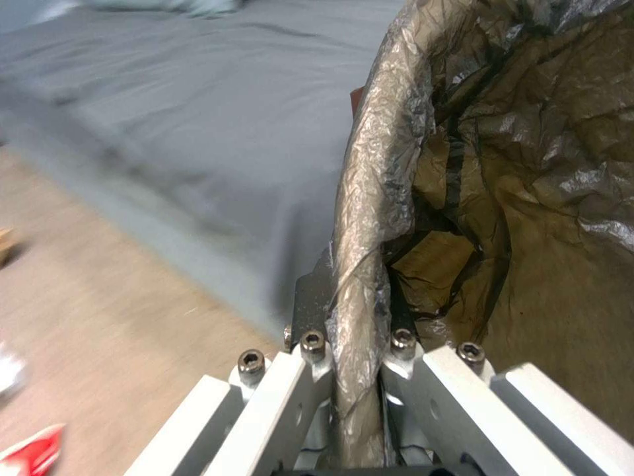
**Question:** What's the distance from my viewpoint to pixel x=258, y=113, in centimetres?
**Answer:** Around 49.3cm.

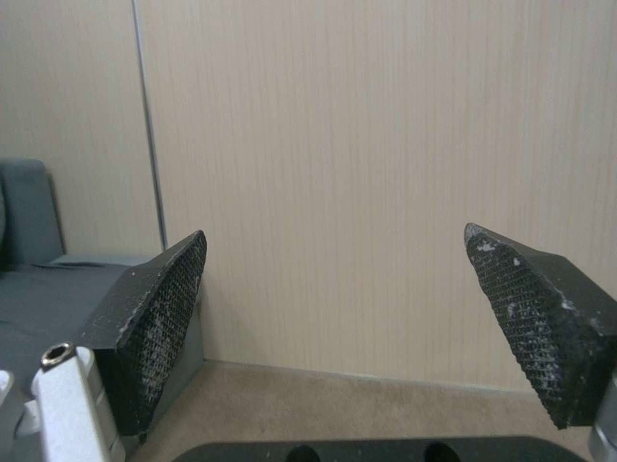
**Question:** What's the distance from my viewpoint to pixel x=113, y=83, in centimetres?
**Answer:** Around 86.8cm.

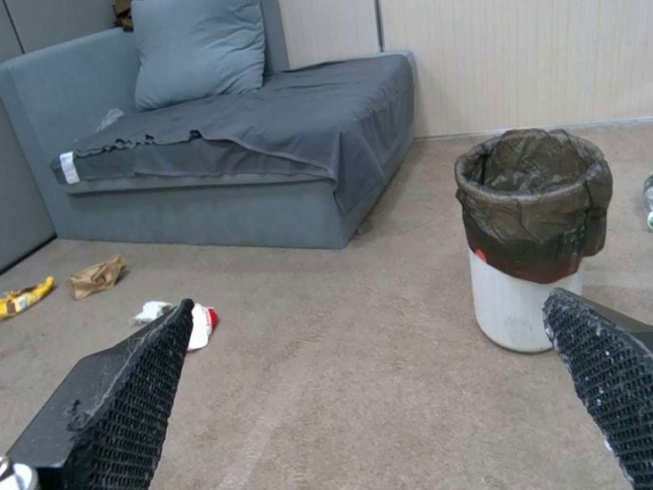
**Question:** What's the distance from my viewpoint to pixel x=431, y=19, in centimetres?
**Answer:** Around 163.5cm.

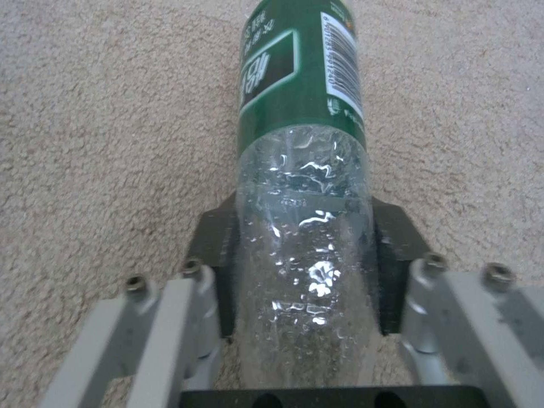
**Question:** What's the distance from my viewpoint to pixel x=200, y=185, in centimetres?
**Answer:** Around 16.2cm.

